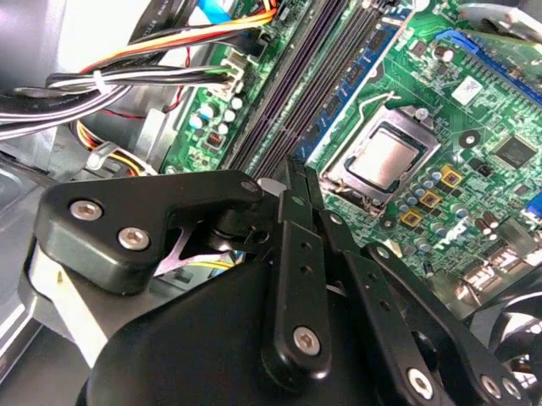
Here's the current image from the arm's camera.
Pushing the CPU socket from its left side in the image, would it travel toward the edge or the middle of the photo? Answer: The edge
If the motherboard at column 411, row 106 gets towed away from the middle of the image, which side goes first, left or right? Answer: Right
